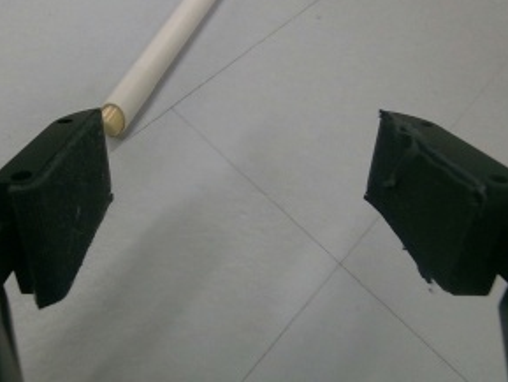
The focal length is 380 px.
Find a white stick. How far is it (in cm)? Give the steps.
Location: (136, 87)
Edges: (157, 34), (180, 50)
Size in pixels = sqrt((180 - 157)**2 + (50 - 34)**2) = 28 px
Physical size ~ 1.2 cm
Depth = focal length * physical size / size in pixels = 380 * 1.2 / 28 = 16.3 cm
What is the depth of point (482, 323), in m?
0.134
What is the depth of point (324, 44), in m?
0.186
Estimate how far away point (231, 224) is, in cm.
14.2
